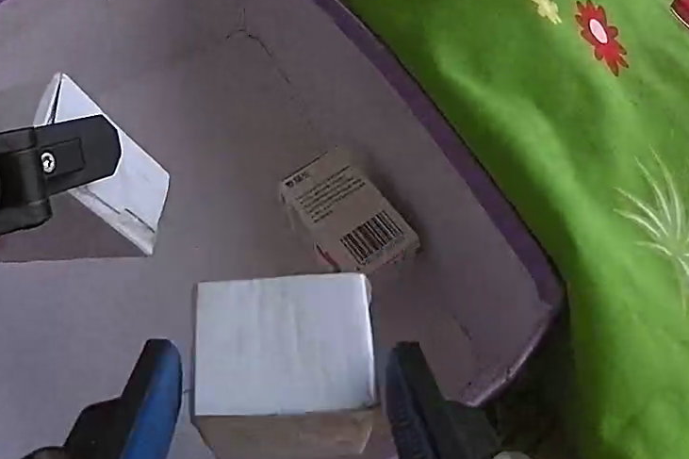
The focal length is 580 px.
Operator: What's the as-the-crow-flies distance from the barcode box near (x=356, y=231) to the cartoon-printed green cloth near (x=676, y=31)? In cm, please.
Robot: The cartoon-printed green cloth near (x=676, y=31) lies at a distance from the barcode box near (x=356, y=231) of about 19.3 cm.
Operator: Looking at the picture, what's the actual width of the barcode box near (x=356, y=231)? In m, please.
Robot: From the image, the width of the barcode box near (x=356, y=231) is estimated at 0.043 m.
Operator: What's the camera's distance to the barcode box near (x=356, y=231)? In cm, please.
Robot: The range from the camera to the barcode box near (x=356, y=231) is 27.6 cm.
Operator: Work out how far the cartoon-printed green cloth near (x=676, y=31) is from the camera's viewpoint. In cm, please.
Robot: From the lens, the cartoon-printed green cloth near (x=676, y=31) is about 23.2 cm away.
